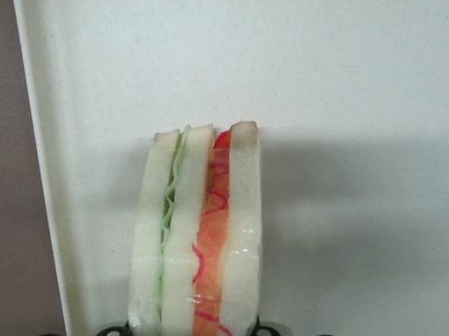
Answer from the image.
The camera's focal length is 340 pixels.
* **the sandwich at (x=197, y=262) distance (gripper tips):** 5.3 centimetres.
